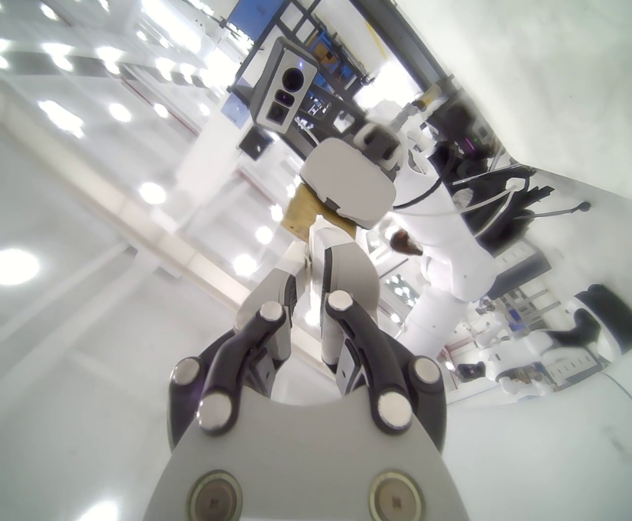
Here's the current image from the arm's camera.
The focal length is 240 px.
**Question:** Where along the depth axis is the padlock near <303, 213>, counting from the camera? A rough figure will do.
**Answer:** About 0.14 m

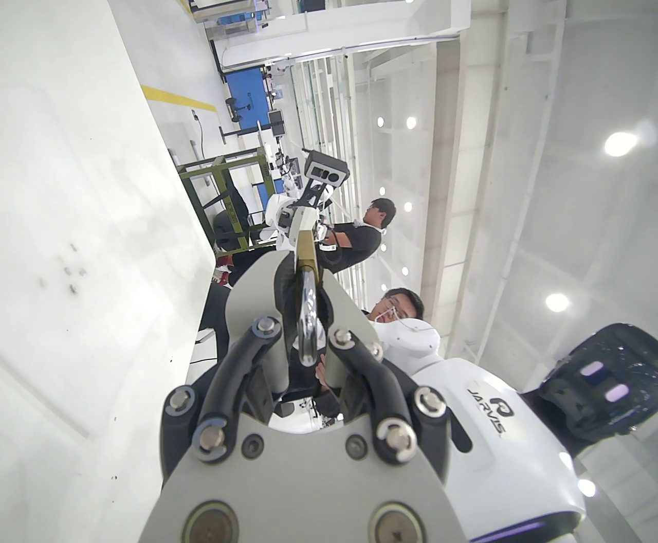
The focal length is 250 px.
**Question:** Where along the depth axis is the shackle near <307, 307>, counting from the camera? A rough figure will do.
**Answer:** About 0.11 m

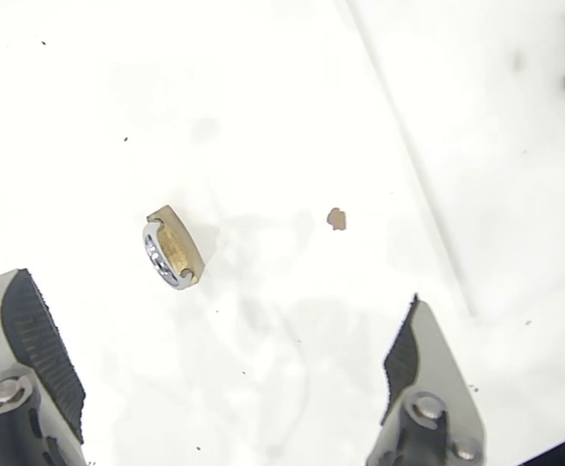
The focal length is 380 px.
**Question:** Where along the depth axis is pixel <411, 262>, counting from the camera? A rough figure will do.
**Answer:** About 0.24 m

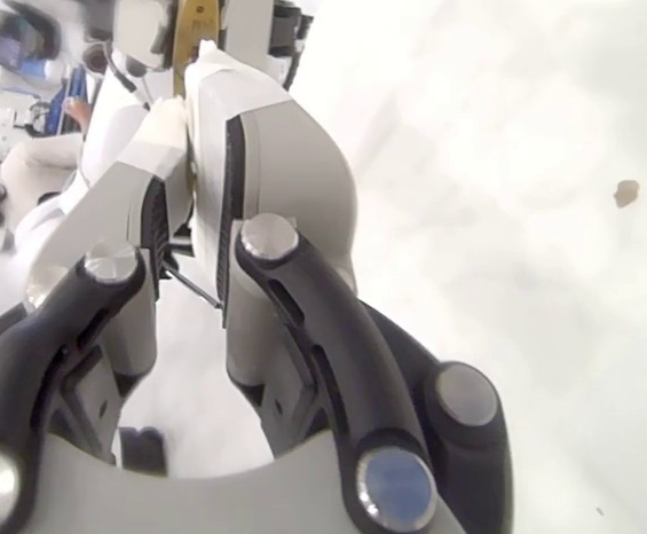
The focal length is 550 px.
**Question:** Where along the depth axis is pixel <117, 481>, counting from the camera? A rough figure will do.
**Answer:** About 0.07 m

